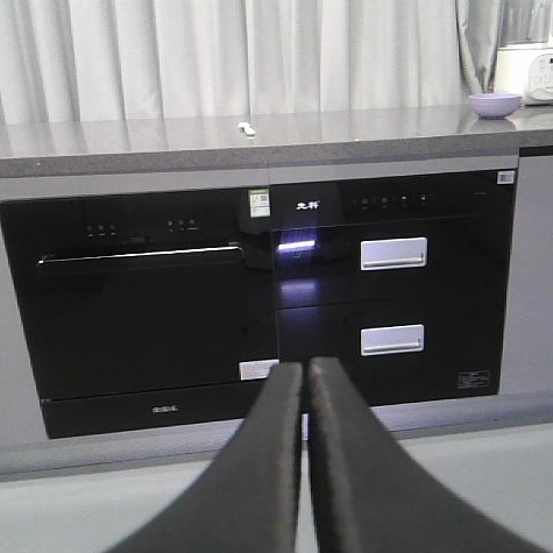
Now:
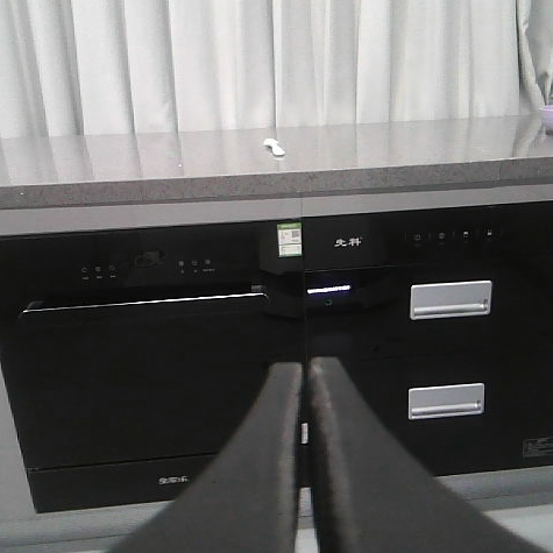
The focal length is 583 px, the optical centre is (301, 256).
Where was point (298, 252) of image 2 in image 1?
[267, 213]
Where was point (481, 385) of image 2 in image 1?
[421, 326]
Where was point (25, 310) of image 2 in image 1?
[40, 261]
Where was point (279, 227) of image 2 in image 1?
[251, 192]
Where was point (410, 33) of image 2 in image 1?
[366, 33]
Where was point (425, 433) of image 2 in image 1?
[375, 368]
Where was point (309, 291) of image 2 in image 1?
[279, 247]
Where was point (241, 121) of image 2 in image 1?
[219, 109]
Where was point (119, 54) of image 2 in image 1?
[111, 50]
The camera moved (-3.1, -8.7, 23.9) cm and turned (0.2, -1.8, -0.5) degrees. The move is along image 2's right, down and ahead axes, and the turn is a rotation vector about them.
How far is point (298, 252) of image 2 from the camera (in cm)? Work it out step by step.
In image 1: (267, 213)
Lens distortion: small
Without the rotation = (267, 213) rotated by (-0.2, 1.8, 0.5) degrees = (286, 215)
Parallax in y = 215 - 252 = -37 px
Pixels from centre = 215 - 256 = -41 px
Depth = (focal length * move down - pixels from centre * move ahead) / parallax = (583 * (-8.7) - (-41) * 23.9) / (-37) = (-5072.1 - (-979.9)) / (-37) = -4092.2 / (-37) = 110.6 cm
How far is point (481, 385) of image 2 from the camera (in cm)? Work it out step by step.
In image 1: (421, 326)
Lens distortion: small
Without the rotation = (421, 326) rotated by (-0.2, 1.8, 0.5) degrees = (440, 330)
Parallax in y = 330 - 385 = -55 px
Pixels from centre = 330 - 256 = 74 px
Depth = (focal length * move down - pixels from centre * move ahead) / parallax = (583 * (-8.7) - 74 * 23.9) / (-55) = (-5072.1 - 1768.6) / (-55) = -6840.7 / (-55) = 124.4 cm
